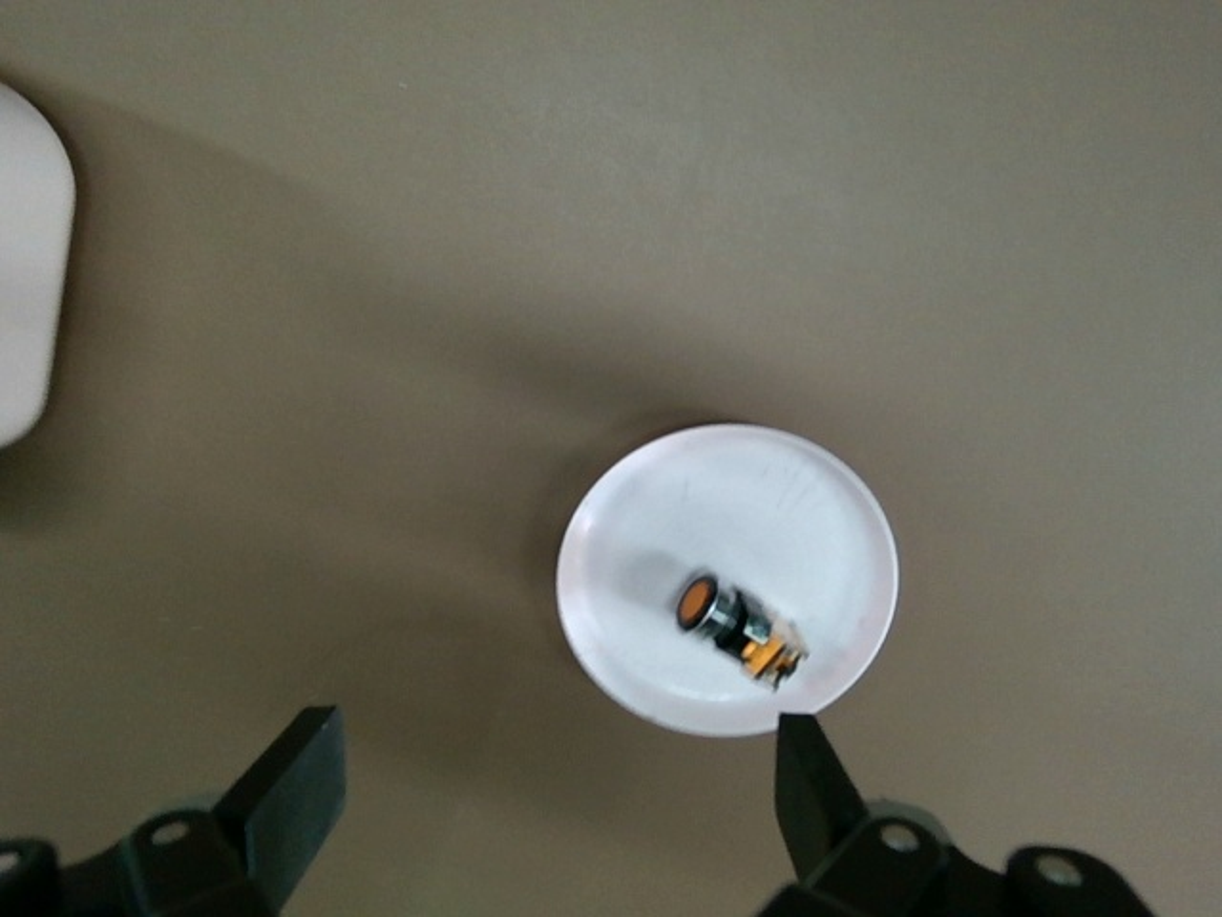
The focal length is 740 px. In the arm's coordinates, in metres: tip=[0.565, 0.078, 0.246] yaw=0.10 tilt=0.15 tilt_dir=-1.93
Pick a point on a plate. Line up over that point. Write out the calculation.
Plate: pixel (764, 507)
Spot straight below the gripper: (620, 464)
Offset right in the image ≈ 0.079 m
Offset up in the image ≈ -0.027 m
Image right, in the arm's axes = (cos(yaw), sin(yaw)) = (cos(0.10), sin(0.10)) = (0.995, 0.100)
Image up, in the arm's axes = (-sin(yaw), cos(yaw)) = (-0.100, 0.995)
Move = offset right · image right + offset up · image up = 0.079 · (0.995, 0.100) + (-0.027) · (-0.100, 0.995) = (0.081, -0.019) m
New position = tip + move = (0.565, 0.078) + (0.081, -0.019) = (0.646, 0.059) m
Distance to move = √(0.081² + (-0.019)²) = 0.083 m
Lined up already (within 0.02 m)? 0.083 ≥ 0.02, so no
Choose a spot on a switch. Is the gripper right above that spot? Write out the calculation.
Switch: pixel (737, 621)
Spot straight below the gripper: (620, 464)
Offset right in the image ≈ 0.063 m
Offset up in the image ≈ -0.082 m
Image right, in the arm's axes = (cos(yaw), sin(yaw)) = (cos(0.10), sin(0.10)) = (0.995, 0.100)
Image up, in the arm's axes = (-sin(yaw), cos(yaw)) = (-0.100, 0.995)
Move = offset right · image right + offset up · image up = 0.063 · (0.995, 0.100) + (-0.082) · (-0.100, 0.995) = (0.071, -0.075) m
New position = tip + move = (0.565, 0.078) + (0.071, -0.075) = (0.636, 0.003) m
Distance to move = √(0.071² + (-0.075)²) = 0.103 m
Lined up (within 0.02 m)? 0.103 ≥ 0.02, so no
